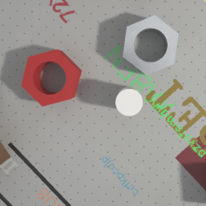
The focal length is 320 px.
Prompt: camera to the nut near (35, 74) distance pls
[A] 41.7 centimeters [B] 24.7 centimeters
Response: B

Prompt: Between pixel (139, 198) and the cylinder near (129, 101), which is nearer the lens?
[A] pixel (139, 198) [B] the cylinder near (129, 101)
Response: B

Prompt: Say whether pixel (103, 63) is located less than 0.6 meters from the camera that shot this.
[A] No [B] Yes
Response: B

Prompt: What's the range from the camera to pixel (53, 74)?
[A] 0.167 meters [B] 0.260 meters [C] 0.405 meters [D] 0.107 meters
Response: B

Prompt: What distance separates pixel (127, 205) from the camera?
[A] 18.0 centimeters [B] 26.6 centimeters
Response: B

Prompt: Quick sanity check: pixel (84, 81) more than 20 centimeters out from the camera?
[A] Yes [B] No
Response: A

